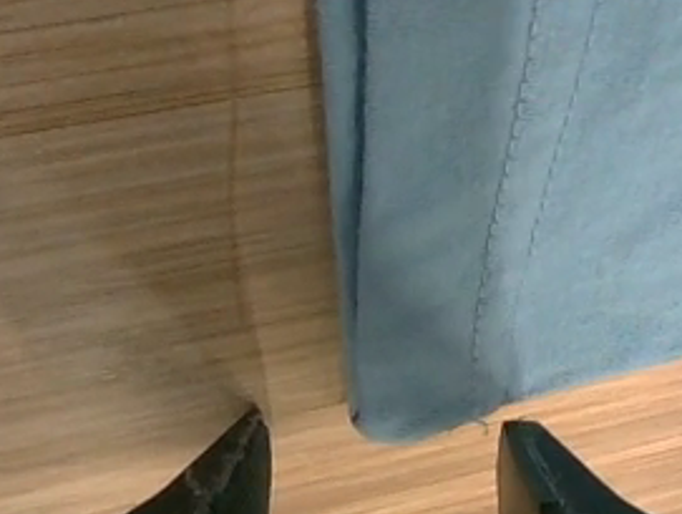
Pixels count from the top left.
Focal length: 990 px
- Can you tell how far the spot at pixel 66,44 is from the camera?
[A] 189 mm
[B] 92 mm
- [B]
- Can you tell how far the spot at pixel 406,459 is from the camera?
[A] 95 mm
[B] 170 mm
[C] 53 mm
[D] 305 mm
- [B]
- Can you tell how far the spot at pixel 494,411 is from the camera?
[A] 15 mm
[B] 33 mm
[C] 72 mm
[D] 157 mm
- [D]
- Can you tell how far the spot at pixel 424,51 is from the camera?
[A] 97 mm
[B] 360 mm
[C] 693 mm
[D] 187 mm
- [A]
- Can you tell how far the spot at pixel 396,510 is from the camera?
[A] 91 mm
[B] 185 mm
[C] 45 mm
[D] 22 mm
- [B]
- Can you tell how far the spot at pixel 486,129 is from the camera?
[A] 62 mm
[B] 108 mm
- [B]
